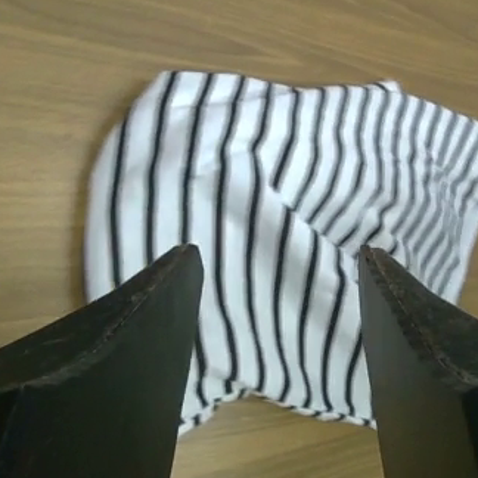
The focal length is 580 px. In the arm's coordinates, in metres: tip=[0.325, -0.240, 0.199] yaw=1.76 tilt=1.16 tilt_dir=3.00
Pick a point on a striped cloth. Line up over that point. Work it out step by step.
Striped cloth: pixel (275, 176)
Going straight down, the gripper lands at: (76, 276)
Offset right in the picture ≈ 0.105 m
Offset up in the picture ≈ 0.060 m
Picture right, in the arm's axes = (cos(yaw), sin(yaw)) = (cos(1.76), sin(1.76)) = (-0.188, 0.982)
Picture up, in the arm's axes = (-sin(yaw), cos(yaw)) = (-0.982, -0.188)
Move = offset right × picture right + offset up × picture up = 0.105 × (-0.188, 0.982) + 0.060 × (-0.982, -0.188) = (-0.079, 0.092) m
Target = tip + move = (0.325, -0.240) + (-0.079, 0.092) = (0.246, -0.148) m
Distance to move = √((-0.079)² + 0.092²) = 0.121 m
Already lined up (within 0.02 m)? 0.121 ≥ 0.02, so no
